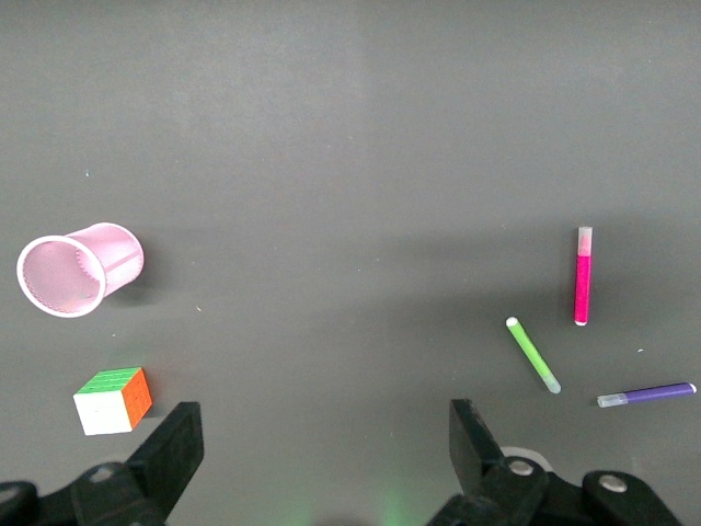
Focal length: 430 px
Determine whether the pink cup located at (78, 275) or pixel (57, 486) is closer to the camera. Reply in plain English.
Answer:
the pink cup located at (78, 275)
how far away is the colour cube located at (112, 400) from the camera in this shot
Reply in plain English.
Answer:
I'd estimate 522 millimetres.
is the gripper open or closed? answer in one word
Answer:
open
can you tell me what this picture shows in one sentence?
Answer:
a grey surface seen from above with a pink mesh cup on its side, a puzzle cube and some colourful markers, with black gripper fingers at the bottom edge.
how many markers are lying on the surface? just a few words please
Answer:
three markers
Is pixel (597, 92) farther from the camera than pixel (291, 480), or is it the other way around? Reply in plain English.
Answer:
That would be pixel (291, 480).
